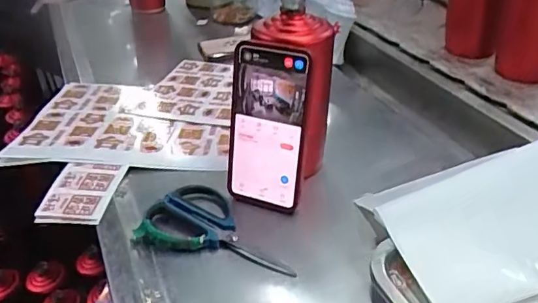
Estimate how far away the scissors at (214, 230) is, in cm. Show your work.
Opposite edges: (132, 238), (297, 275)
Real size across the view ≈ 16.7 cm
Apparent size = √((297 − 132)² + (275 − 238)²) = 169 px
Focal length ≈ 500 px
Distance from the camera = focal length × real size / apparent size = 500 × 16.7 / 169 = 49.4 cm
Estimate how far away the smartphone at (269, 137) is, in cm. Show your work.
Opposite edges: (273, 44), (259, 206)
Real size across the view ≈ 16.3 cm
Apparent size = √((273 − 259)² + (206 − 44)²) = 163 px
Distance from the camera = focal length × real size / apparent size = 500 × 16.3 / 163 = 50.0 cm
